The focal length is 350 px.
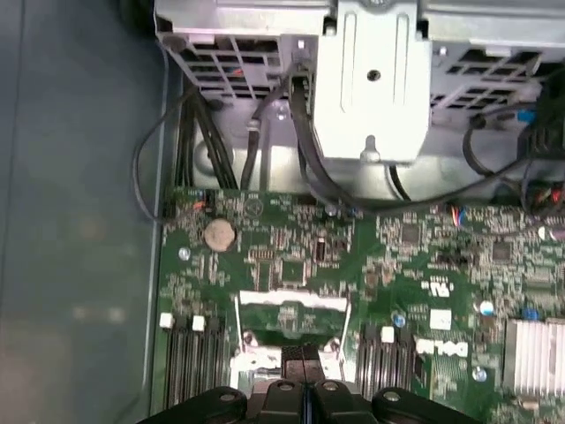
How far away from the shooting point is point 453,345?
8.74 inches

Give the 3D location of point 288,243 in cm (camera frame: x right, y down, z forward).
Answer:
(0.5, 1.8, 22.9)

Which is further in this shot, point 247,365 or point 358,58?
point 247,365

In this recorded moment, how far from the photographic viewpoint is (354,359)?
223mm

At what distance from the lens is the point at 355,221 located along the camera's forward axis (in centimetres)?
22.7

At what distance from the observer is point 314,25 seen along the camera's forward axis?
0.151 m

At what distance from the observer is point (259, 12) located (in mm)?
152

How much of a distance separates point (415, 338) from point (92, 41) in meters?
0.231

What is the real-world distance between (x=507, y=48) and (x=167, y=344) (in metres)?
0.244

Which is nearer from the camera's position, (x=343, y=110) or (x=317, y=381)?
(x=317, y=381)

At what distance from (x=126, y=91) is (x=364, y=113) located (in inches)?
4.80

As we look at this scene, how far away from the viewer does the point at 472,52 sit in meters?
0.156

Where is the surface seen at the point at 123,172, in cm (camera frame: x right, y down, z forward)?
(-8.3, -2.3, 18.3)

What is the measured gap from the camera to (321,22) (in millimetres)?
151

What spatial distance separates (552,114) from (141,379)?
0.884 ft

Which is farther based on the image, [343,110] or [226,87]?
[226,87]

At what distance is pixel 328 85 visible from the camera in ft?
0.485

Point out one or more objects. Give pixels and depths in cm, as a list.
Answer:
- metal drive cage (370,79): 14.9 cm
- cpu cover (309,299): 22.7 cm
